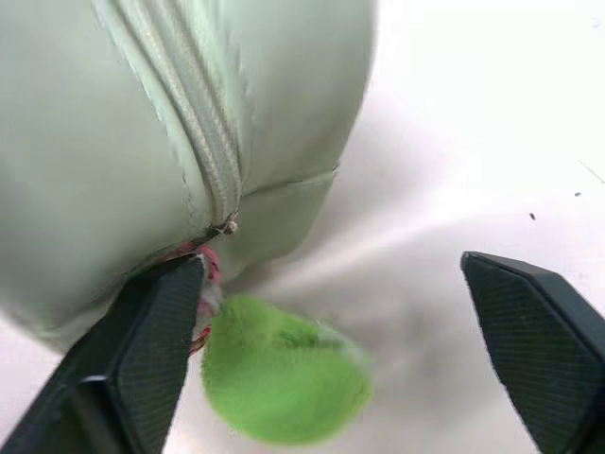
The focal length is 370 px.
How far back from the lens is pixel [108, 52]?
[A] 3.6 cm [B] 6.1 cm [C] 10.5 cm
B
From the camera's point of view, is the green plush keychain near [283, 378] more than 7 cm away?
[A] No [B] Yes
B
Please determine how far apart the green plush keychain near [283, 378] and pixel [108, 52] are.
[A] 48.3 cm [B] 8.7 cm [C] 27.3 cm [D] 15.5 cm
B
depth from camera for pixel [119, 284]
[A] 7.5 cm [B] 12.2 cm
A
